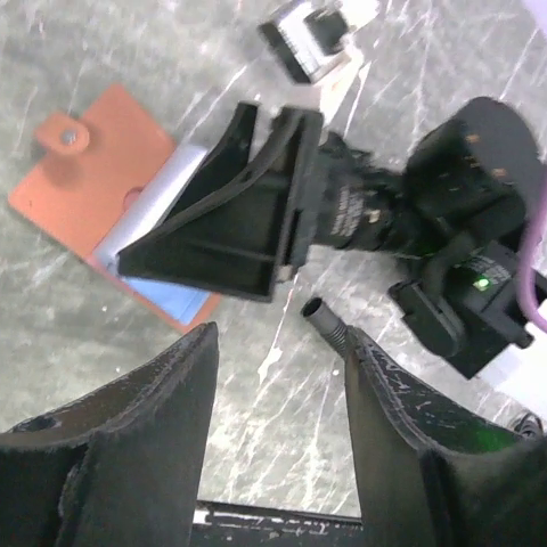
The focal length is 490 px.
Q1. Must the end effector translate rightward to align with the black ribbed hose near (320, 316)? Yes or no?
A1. Yes

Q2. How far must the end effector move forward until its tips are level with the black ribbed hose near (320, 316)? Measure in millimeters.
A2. About 170 millimeters

